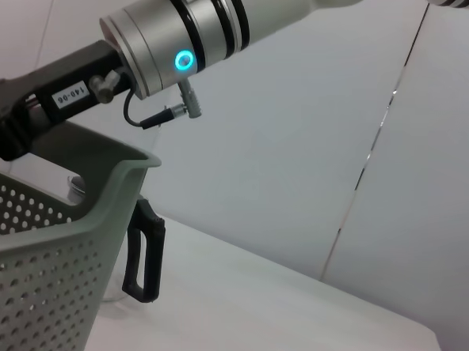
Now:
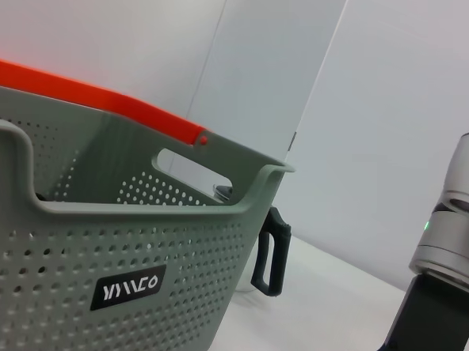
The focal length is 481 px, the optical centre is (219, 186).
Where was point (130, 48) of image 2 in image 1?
out of view
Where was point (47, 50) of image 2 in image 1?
out of view
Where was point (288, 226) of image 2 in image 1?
[162, 220]
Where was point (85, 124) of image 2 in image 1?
out of view
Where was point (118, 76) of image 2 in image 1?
out of view
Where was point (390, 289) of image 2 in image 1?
[271, 266]
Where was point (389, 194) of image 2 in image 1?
[265, 169]
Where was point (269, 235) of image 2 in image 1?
[140, 232]
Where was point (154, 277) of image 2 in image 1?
out of view
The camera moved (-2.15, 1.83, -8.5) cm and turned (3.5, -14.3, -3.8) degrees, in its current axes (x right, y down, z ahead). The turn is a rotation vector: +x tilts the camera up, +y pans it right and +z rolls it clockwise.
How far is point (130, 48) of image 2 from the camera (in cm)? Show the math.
In image 1: out of view, so can't triangulate
Depth ~ 56.7 cm
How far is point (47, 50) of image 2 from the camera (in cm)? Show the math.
In image 1: out of view, so can't triangulate
Depth ~ 48.5 cm
